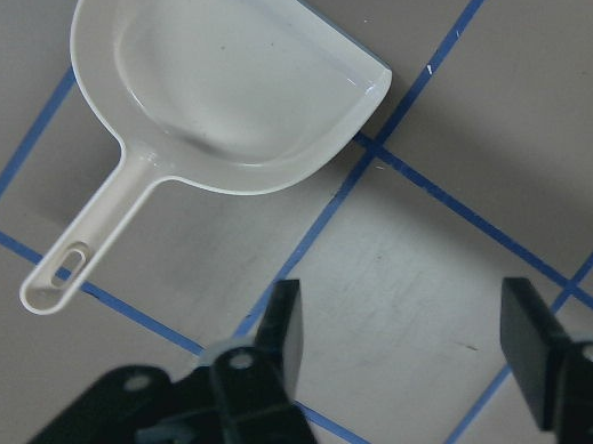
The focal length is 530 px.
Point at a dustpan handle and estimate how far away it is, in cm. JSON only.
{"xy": [56, 277], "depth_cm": 40.5}
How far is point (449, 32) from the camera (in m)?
0.453
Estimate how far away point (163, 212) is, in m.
0.450
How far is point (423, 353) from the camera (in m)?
0.499
